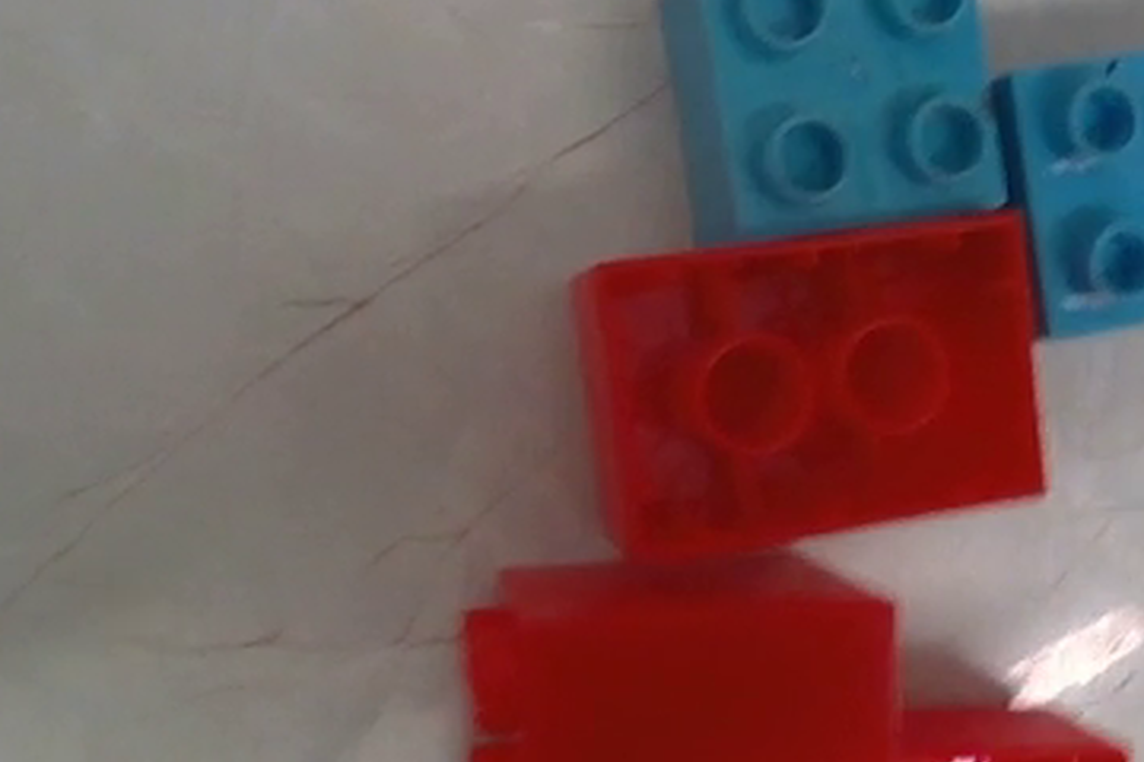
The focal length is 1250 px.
The red lego at 805,385 is roughly 32 millimetres across.
Measured end to end, the red lego at 805,385 is approximately 49 millimetres.
